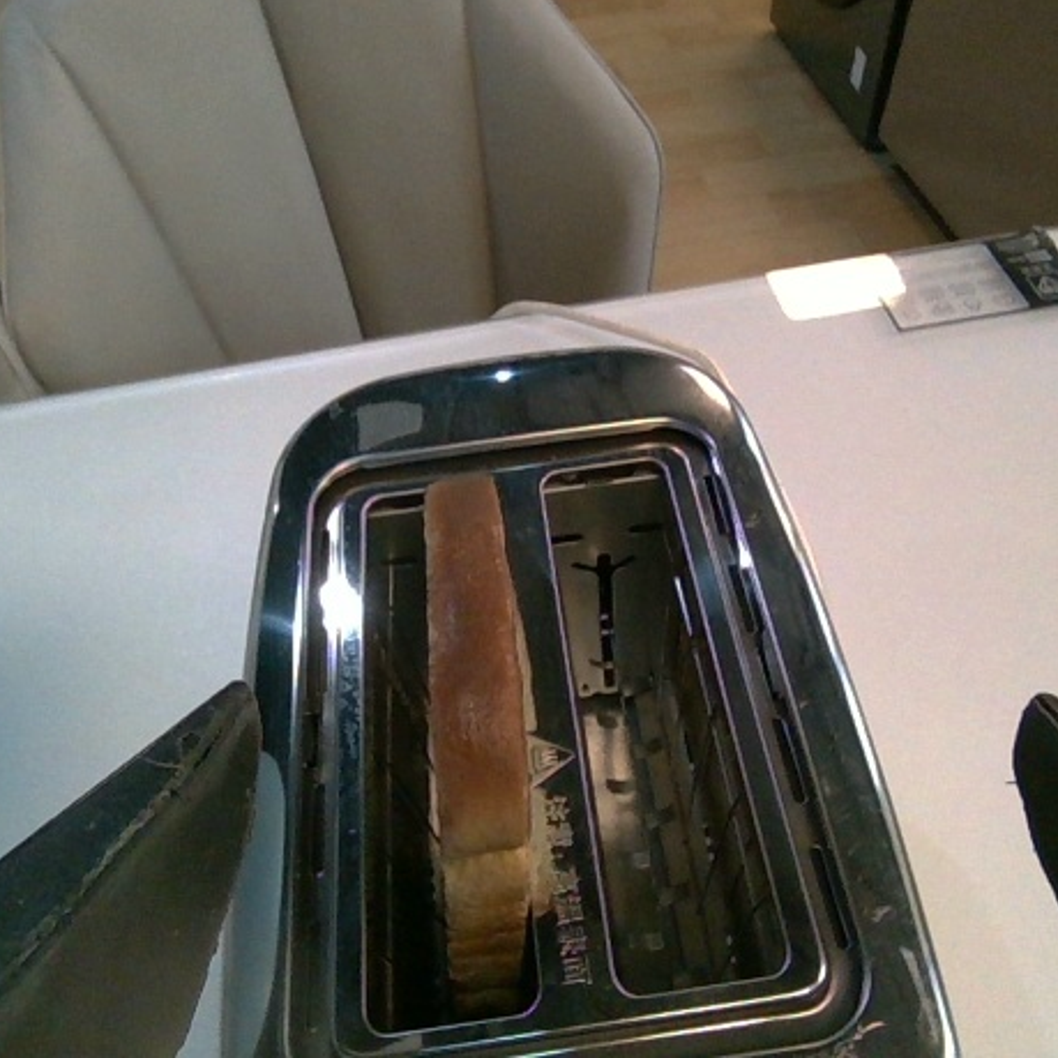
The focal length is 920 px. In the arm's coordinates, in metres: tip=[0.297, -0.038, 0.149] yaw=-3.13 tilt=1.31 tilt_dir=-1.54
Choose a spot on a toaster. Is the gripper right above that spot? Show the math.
Toaster: at (803, 715)
Where the gripper would land: (642, 1035)
Offset right in the image ≈ 0.042 m
Offset up in the image ≈ 0.068 m
Image right, in the arm's axes = (cos(yaw), sin(yaw)) = (cos(-3.13), sin(-3.13)) = (-1.000, -0.012)
Image up, in the arm's axes = (-sin(yaw), cos(yaw)) = (0.012, -1.000)
Move = offset right * image right + offset up * image up = 0.042 * (-1.000, -0.012) + 0.068 * (0.012, -1.000) = (-0.041, -0.069) m
New position = tip + move = (0.297, -0.038) + (-0.041, -0.069) = (0.256, -0.107) m
Distance to move = sqrt((-0.041)^2 + (-0.069)^2) = 0.080 m
Lined up (within 0.02 m)? 0.080 >= 0.02, so no
